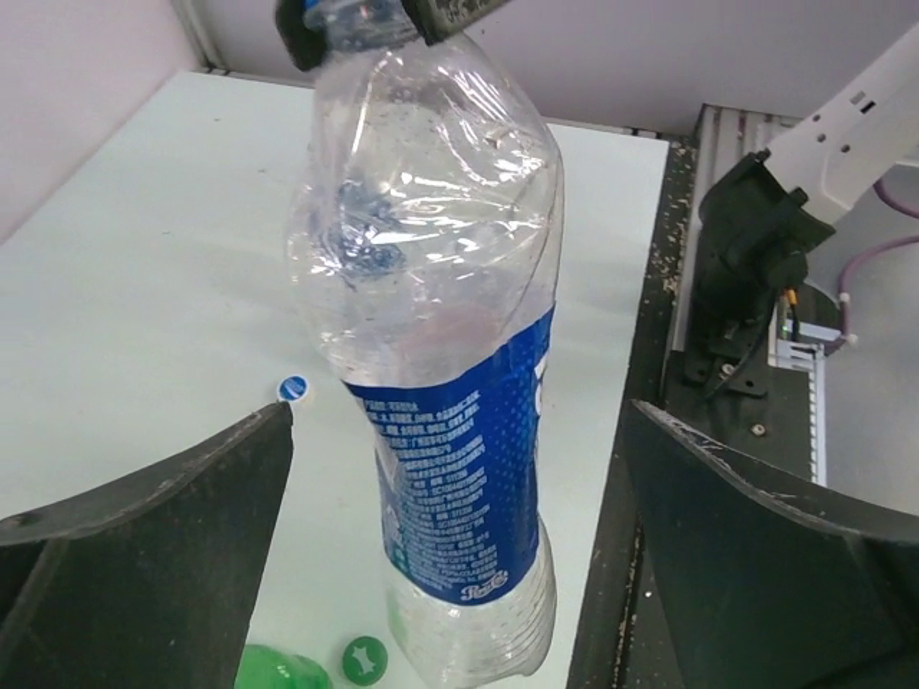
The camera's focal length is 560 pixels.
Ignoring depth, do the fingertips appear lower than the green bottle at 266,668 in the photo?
No.
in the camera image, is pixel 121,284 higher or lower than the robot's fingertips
In the camera image, pixel 121,284 appears higher than the robot's fingertips.
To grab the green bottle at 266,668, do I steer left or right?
Relative to my fingers, the green bottle at 266,668 is on my left.
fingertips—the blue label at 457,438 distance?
Measured at the fingertips, my distance to the blue label at 457,438 is 1.9 cm.
